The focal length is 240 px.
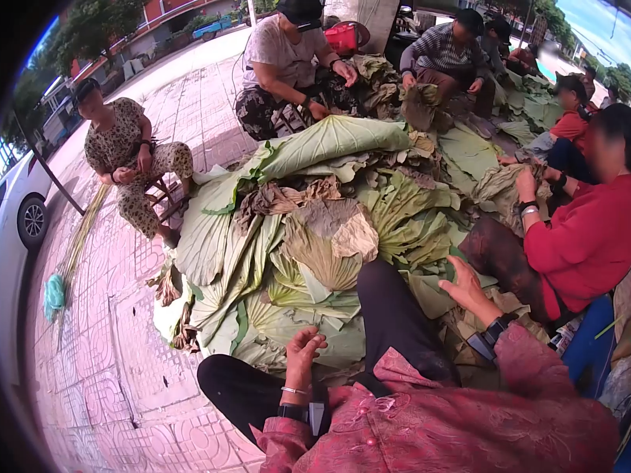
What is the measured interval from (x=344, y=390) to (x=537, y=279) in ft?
2.086

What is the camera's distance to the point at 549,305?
0.454m

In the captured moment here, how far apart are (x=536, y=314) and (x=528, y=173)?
0.462 meters

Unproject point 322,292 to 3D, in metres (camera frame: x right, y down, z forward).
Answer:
(0.018, 0.151, 0.642)

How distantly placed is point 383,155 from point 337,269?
0.418 m

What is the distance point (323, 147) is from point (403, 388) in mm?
663

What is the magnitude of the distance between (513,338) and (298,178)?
2.487 feet

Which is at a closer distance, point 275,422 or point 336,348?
point 275,422

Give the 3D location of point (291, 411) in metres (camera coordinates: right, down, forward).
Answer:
(-0.056, 0.316, 0.355)

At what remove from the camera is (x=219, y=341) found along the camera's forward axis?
77.9 cm

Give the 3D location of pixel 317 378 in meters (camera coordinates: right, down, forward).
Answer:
(-0.009, 0.492, 0.741)

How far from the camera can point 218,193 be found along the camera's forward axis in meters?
1.017

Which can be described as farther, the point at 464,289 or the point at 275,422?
the point at 464,289

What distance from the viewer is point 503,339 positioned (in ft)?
0.989

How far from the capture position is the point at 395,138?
27.22 inches

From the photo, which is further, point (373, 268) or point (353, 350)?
point (353, 350)

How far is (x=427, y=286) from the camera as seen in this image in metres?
0.584

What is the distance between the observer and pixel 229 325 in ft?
2.522

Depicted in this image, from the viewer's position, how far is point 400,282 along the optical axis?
453 millimetres

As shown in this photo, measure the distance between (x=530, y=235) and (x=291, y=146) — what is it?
792 millimetres

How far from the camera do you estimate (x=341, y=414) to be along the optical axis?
331 millimetres

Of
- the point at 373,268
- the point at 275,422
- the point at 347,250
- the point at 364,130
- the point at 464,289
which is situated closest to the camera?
the point at 275,422

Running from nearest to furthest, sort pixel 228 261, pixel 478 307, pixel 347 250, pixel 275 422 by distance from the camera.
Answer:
pixel 275 422
pixel 478 307
pixel 347 250
pixel 228 261
